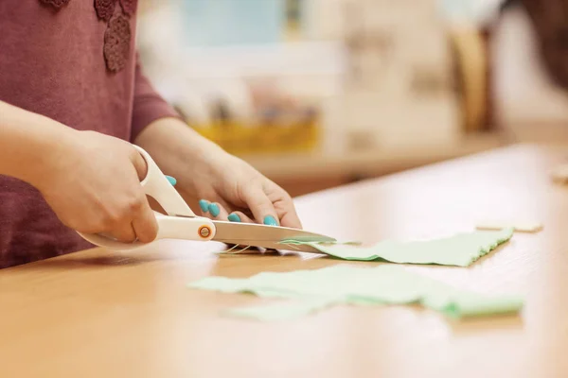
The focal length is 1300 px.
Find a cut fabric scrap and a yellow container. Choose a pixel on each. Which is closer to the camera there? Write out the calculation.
Cut fabric scrap: at (356, 293), depth: about 95.7 cm
Yellow container: at (262, 137), depth: about 299.1 cm
Comparison: 95.7 < 299.1
Answer: cut fabric scrap
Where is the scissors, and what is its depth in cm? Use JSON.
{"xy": [202, 225], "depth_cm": 110.8}
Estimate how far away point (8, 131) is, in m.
1.00
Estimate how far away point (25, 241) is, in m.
1.23
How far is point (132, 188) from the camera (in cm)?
103.0
